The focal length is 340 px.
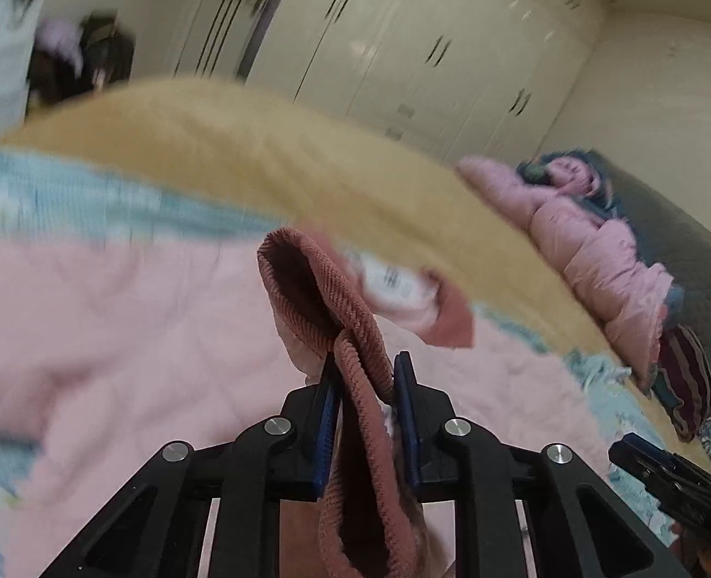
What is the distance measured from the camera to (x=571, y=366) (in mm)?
493

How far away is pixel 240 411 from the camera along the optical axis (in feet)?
0.72

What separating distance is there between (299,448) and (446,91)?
2665 mm

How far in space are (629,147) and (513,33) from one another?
1230 mm

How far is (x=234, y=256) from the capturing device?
32.3 cm

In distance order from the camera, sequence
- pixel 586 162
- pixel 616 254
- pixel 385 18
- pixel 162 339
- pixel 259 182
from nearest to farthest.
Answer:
1. pixel 162 339
2. pixel 259 182
3. pixel 616 254
4. pixel 586 162
5. pixel 385 18

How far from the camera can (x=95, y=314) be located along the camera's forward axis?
7.86 inches

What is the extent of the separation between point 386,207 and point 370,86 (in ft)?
6.24

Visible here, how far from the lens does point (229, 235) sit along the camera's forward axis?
38.2 cm

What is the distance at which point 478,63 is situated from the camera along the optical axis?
1.99 metres

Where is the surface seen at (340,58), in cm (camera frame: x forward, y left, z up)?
(197.0, 11.8, 163.0)

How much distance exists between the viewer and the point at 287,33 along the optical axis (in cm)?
181.8

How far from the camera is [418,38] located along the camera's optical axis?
188.2 centimetres

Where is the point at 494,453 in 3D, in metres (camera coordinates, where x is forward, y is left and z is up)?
(0.067, -0.032, -0.038)

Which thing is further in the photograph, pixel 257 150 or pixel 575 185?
pixel 575 185

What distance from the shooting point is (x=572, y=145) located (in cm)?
206.4

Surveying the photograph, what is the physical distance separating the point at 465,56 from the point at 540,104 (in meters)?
0.78

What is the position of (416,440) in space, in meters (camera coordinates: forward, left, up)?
(0.076, -0.015, -0.037)

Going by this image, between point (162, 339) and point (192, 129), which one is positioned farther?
point (192, 129)

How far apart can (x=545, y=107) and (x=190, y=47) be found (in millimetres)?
3149

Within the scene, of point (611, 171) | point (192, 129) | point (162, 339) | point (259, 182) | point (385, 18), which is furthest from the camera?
point (385, 18)

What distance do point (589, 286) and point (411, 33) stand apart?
2107 millimetres

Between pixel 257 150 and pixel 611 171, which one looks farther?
pixel 611 171
